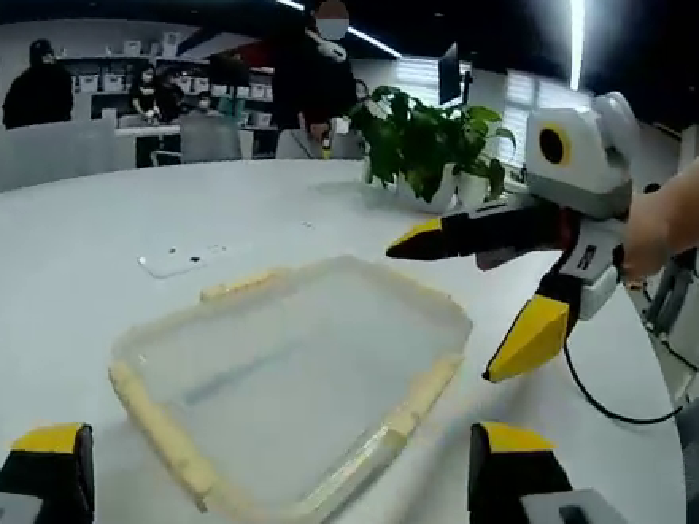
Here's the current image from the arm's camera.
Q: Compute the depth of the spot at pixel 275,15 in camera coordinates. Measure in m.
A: 4.06 m
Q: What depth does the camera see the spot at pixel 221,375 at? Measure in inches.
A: 8 in
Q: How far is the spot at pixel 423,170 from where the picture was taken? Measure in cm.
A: 70 cm
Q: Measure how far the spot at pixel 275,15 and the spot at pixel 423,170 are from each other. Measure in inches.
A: 199 in
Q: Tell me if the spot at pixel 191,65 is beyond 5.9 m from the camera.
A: no
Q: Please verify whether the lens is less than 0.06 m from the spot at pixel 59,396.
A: no
